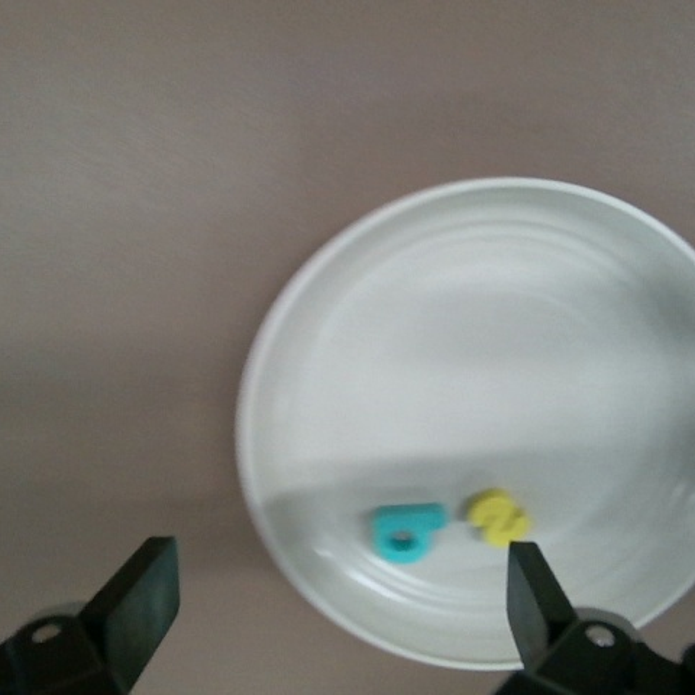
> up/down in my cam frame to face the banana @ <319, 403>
not found
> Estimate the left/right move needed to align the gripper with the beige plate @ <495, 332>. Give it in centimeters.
right by 5.6 centimetres
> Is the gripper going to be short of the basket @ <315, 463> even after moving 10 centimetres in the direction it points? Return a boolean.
no basket visible
